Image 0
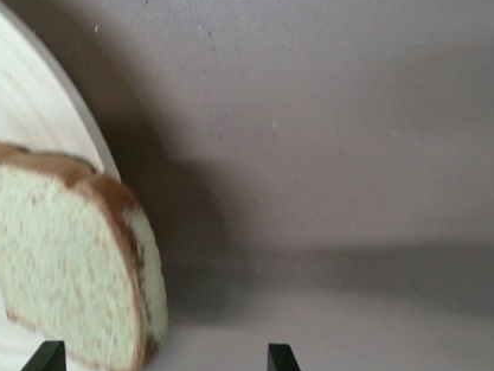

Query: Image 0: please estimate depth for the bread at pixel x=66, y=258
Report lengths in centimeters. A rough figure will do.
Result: 21
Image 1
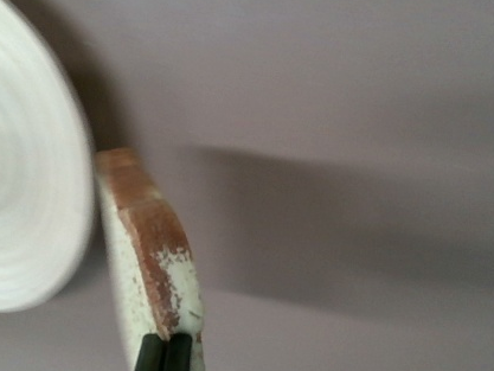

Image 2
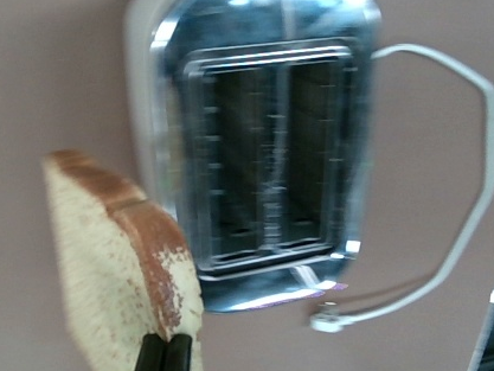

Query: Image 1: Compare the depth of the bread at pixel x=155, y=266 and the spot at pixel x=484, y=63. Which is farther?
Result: spot at pixel x=484, y=63
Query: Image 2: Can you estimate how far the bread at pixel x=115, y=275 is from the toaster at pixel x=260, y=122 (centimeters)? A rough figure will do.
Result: 17
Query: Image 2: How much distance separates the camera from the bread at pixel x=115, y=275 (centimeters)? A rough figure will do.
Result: 17
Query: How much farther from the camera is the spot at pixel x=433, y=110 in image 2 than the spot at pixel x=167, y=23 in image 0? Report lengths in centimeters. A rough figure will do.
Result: 37
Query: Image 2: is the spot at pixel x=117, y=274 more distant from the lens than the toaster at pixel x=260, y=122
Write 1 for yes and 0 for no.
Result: 0
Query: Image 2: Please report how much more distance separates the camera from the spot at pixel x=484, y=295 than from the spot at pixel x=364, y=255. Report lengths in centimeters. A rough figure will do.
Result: 12
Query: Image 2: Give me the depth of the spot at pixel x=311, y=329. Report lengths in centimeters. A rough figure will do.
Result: 66
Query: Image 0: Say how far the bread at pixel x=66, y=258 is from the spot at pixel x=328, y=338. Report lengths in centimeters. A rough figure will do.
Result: 14
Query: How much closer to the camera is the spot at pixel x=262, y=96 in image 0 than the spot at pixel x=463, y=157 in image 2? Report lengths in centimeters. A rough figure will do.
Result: 42
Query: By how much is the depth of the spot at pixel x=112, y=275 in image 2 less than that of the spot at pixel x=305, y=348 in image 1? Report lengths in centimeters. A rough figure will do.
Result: 19
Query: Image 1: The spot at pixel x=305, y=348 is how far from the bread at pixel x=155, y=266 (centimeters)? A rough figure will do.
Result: 25
